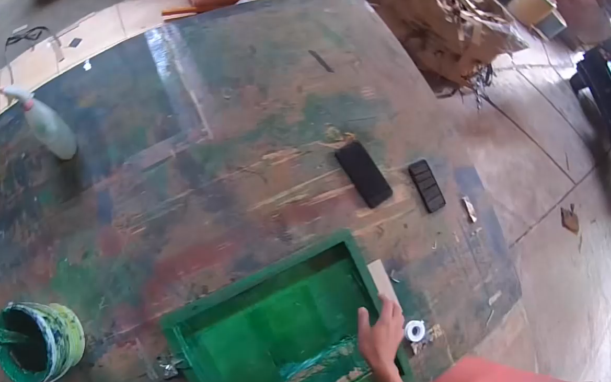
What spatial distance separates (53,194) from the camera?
609 mm

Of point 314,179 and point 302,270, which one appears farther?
point 314,179

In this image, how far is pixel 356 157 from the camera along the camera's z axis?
0.798 metres

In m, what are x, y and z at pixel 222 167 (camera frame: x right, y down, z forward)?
(-0.188, -0.057, 0.721)

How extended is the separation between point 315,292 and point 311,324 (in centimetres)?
7.2

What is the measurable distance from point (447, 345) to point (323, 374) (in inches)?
14.42

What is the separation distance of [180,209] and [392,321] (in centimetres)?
49.9

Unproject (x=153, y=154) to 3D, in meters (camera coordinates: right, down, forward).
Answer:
(-0.349, -0.095, 0.689)

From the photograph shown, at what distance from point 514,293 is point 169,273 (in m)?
1.009

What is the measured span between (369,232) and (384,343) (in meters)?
0.283

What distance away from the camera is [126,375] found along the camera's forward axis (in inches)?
20.92

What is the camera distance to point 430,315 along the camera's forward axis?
0.742m

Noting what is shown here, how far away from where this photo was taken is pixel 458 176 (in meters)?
0.882

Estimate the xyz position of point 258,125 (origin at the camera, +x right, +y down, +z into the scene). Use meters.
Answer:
(-0.111, -0.161, 0.768)

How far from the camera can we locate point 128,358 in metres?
0.544

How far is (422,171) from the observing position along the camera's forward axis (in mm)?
837

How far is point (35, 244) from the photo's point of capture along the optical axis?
1.872 feet

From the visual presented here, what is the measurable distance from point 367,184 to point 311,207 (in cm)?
15.8

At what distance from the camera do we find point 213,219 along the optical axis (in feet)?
2.217
